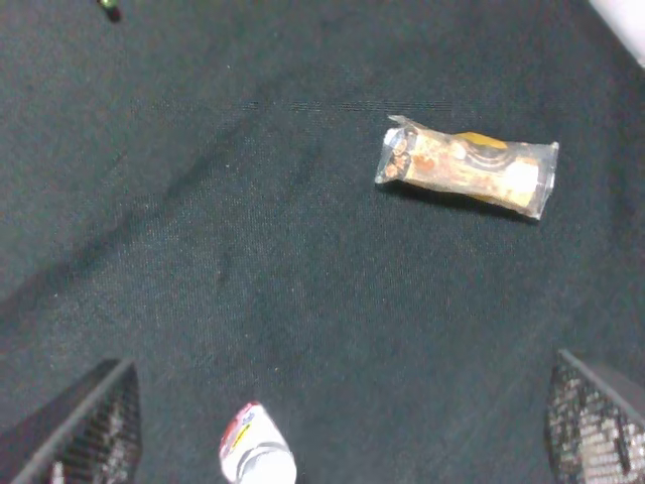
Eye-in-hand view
### distance from camera to point x=436, y=286, in millimetres? A rough figure will do. Number only.
448

### Please tell me the depth of point x=485, y=143 as seen from the camera. I need it in millimetres. A rough figure will do. Number only.
435

### From this vantage point, how far off is point x=354, y=116, in millimetres? A rough figure will do. Number only.
438

### If I'm looking through this camera, how far away is point x=382, y=410, in millimetres? A rough figure will do. Number only.
435

